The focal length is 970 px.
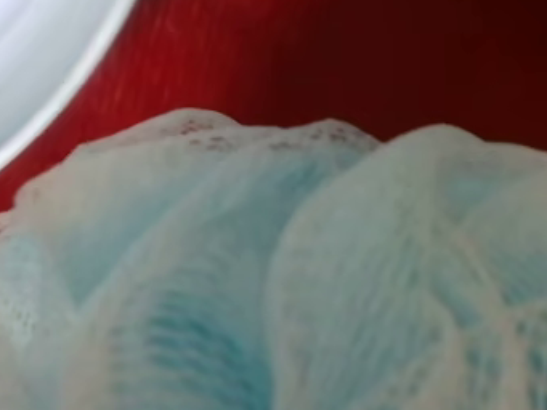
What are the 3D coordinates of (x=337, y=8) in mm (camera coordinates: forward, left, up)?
(199, -13, 40)

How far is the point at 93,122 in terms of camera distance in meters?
0.214

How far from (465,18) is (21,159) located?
0.101 metres

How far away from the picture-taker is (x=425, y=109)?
20.7 cm

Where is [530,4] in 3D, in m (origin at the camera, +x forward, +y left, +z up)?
(0.195, -0.052, 0.041)

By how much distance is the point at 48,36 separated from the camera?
19.5cm

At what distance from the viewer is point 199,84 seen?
20.8 cm

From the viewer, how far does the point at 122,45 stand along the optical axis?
20.6 centimetres

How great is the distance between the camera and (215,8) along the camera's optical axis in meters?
0.201

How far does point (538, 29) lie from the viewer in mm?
197

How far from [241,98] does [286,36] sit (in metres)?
0.017

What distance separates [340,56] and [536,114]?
44 millimetres

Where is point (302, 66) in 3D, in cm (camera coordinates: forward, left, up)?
(20.5, -0.6, 2.9)

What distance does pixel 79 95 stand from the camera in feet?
0.697

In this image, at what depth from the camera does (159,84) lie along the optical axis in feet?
0.685
